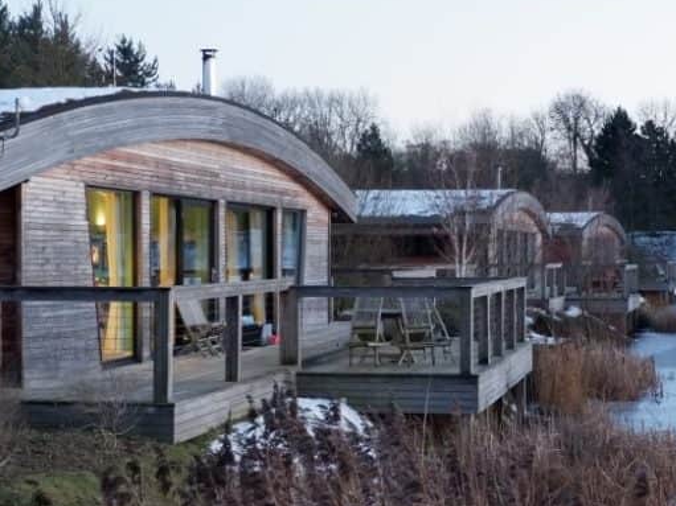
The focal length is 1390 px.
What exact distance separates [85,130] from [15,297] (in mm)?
2236

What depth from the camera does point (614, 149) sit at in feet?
203

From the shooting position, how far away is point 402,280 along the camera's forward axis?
62.5ft

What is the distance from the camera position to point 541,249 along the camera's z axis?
33178mm

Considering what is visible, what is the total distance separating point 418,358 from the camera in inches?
513

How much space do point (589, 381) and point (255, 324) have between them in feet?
18.0

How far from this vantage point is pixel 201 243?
1402 centimetres

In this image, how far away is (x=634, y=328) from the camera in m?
34.4

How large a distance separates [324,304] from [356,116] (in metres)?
46.9

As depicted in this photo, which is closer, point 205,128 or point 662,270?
point 205,128

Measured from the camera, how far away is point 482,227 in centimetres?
2707

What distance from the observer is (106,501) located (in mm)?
4337

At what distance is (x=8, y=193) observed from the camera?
10475 millimetres

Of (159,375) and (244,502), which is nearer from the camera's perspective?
(244,502)

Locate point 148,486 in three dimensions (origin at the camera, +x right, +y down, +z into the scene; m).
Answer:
(-0.84, 1.04, 6.23)

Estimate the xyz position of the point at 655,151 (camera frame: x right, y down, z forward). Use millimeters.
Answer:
(14201, -4572, 61336)

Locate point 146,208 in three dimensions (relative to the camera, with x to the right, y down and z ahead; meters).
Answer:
(-1.69, -0.40, 12.46)

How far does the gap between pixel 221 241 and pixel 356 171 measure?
30223mm

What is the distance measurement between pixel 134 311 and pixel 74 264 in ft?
3.64

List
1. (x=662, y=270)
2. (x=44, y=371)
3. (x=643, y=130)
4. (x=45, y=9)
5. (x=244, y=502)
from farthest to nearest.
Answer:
(x=643, y=130), (x=662, y=270), (x=45, y=9), (x=44, y=371), (x=244, y=502)

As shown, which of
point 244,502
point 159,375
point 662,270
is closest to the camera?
point 244,502

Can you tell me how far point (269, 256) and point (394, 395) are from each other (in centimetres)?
530

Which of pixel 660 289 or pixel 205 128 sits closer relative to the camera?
pixel 205 128
